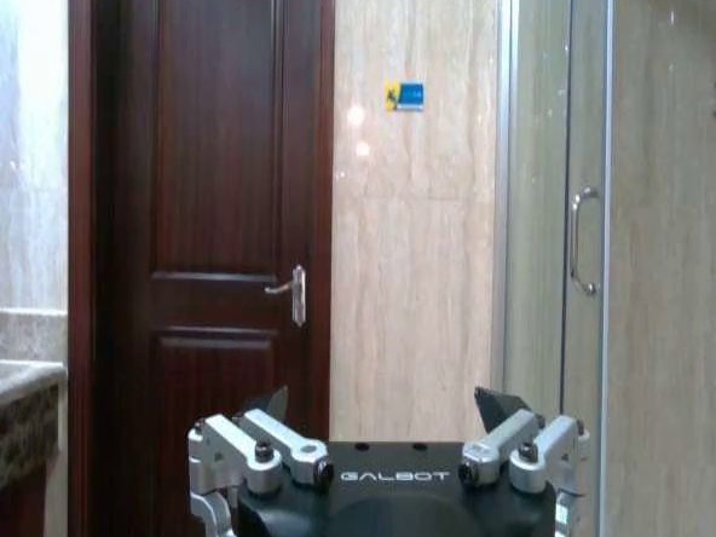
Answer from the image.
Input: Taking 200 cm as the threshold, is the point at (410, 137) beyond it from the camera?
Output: Nope.
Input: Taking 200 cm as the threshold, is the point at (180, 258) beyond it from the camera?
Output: Nope.
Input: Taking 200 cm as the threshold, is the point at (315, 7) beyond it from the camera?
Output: Nope.
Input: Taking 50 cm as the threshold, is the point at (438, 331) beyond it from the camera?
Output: Yep.
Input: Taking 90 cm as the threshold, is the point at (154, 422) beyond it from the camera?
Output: Yep.
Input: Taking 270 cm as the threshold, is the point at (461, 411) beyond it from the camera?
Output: Nope.
